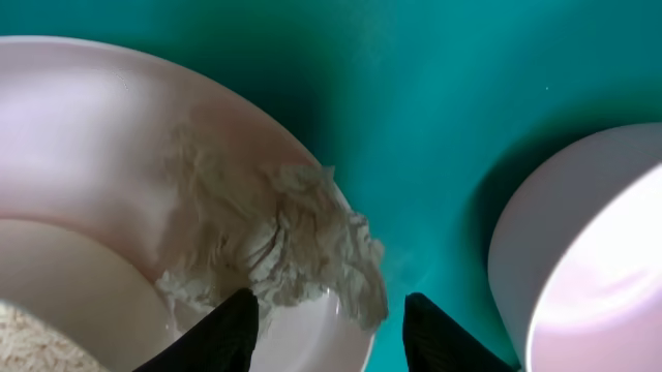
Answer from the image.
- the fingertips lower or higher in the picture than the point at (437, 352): higher
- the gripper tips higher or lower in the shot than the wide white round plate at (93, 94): lower
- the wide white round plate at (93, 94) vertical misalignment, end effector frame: 5 centimeters up
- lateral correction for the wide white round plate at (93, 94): left
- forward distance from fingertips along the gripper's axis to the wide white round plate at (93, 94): 3 centimeters
